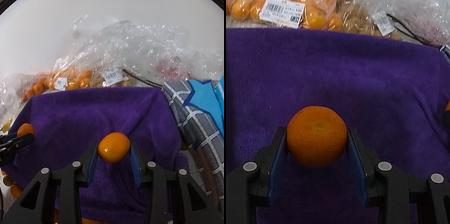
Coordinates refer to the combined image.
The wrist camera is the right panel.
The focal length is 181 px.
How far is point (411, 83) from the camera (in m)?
0.22
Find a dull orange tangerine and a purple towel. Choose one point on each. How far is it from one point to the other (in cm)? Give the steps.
Dull orange tangerine: at (317, 136), depth ≈ 10.0 cm
Purple towel: at (320, 73), depth ≈ 19.5 cm
Gap in the image plane ≈ 4.2 cm
Depth gap = 19.5 − 10.0 = 9.5 cm
Straight-line distance = √(gap in the image plane² + depth gap²) = √(4.2² + 9.5²) = 10.4 cm
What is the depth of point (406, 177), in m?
0.07
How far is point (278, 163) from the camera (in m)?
0.09
